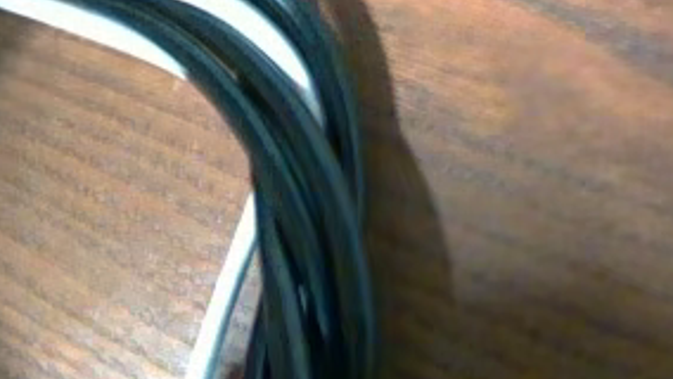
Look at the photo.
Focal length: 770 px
In this image, is the point at (439, 188) over 4 cm away from the camera? Write 1 for yes and 0 for no.

1

In this image, is the point at (567, 81) over 20 cm away from the camera? Write 1 for yes and 0 for no.

0

In this image, is the point at (283, 294) over 20 cm away from the camera? Write 1 for yes and 0 for no.

0

In this image, is the point at (351, 304) over 7 cm away from the camera? Write 1 for yes and 0 for no.

1

In this image, is the point at (648, 29) over 6 cm away from the camera? Write 1 for yes and 0 for no.

1

